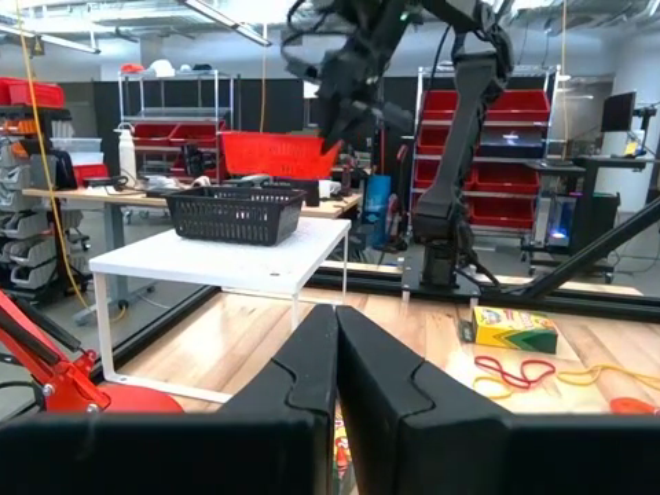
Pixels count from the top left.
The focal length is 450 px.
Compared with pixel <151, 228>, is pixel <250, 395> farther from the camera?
No
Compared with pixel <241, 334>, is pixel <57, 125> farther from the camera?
Yes
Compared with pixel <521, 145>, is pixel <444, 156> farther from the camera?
No
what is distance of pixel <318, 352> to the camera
Approximately 7.9 cm
